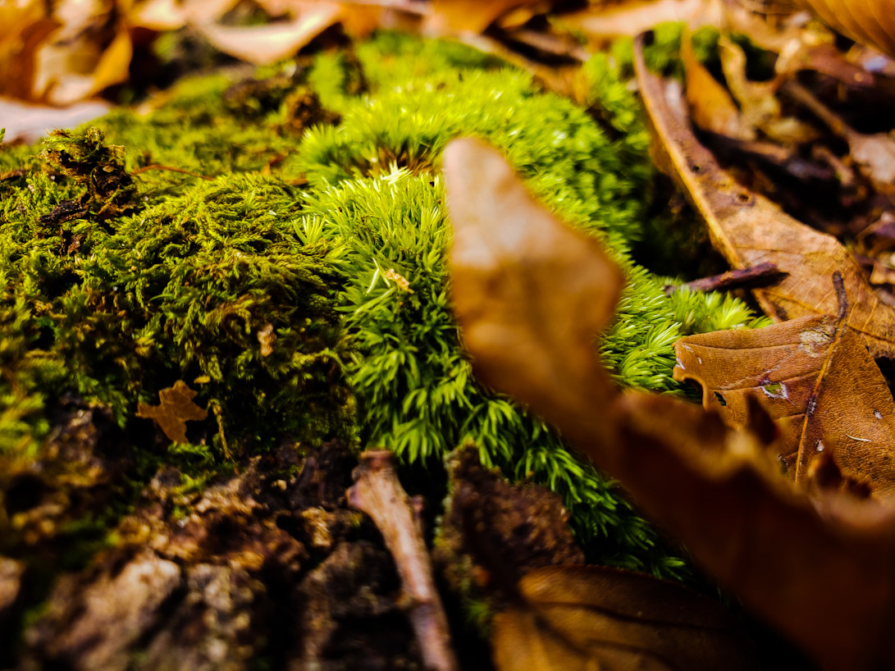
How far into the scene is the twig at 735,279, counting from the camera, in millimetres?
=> 108 mm
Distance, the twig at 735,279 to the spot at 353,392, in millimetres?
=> 71 mm
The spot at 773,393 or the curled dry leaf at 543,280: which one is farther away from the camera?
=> The spot at 773,393
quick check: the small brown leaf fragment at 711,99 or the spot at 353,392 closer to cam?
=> The spot at 353,392
